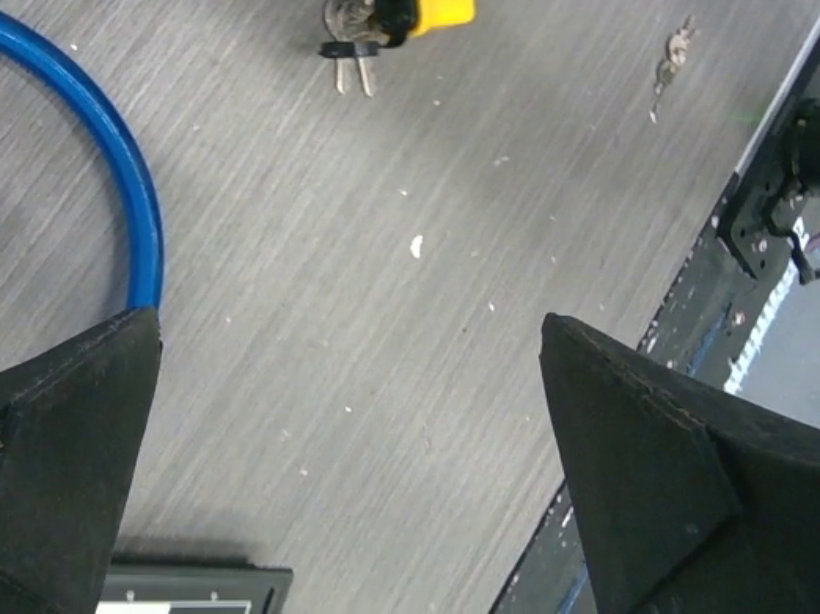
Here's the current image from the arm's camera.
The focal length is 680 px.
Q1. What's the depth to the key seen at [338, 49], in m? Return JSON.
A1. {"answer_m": 0.256}

